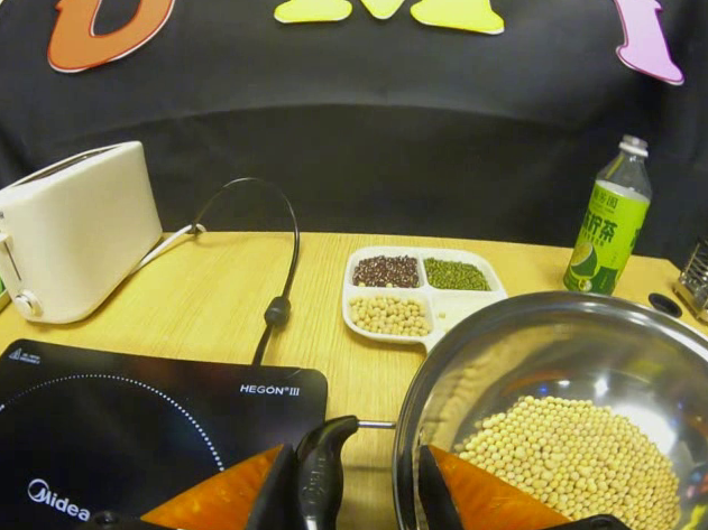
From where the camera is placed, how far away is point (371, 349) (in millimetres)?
261

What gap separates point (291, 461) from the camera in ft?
0.389

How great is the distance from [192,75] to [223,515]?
584mm

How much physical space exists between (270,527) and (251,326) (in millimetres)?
221

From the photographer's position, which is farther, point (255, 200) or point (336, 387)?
point (255, 200)

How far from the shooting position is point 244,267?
0.388 m

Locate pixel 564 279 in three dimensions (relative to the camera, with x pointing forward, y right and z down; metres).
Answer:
(0.325, 0.218, 0.012)

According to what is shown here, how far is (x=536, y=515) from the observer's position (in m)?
0.067

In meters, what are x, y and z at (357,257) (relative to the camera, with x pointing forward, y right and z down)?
(0.370, 0.003, -0.009)

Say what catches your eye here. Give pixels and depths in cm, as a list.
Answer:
- steel pot [587, 433]: 16.2 cm
- black cooktop [104, 421]: 15.6 cm
- divided tray [421, 293]: 29.5 cm

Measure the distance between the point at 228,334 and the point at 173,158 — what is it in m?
0.378

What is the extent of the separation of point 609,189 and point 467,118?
286 millimetres

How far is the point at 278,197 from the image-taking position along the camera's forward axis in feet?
1.719

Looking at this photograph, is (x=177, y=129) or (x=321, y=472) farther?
(x=177, y=129)

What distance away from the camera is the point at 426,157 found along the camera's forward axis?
50.3 cm

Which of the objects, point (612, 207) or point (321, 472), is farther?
point (612, 207)

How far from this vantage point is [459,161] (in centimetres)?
50.6

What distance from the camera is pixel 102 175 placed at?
299 mm
